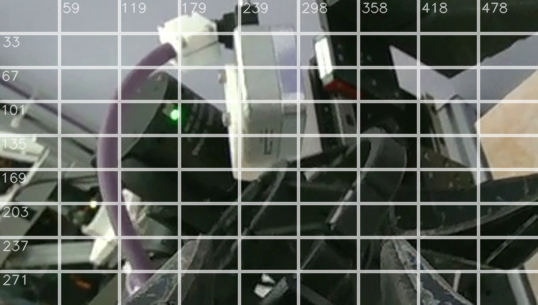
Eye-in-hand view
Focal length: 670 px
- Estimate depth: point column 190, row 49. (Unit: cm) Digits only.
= 26.4
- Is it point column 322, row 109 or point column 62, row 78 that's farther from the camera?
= point column 62, row 78
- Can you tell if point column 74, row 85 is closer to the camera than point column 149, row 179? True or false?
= False
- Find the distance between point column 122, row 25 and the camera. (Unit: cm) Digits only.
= 68.0
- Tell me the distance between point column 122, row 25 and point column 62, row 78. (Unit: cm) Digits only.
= 9.5
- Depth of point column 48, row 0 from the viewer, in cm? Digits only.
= 66.6
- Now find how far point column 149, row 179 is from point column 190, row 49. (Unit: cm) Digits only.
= 8.5
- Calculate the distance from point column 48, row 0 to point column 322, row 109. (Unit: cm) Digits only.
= 45.7
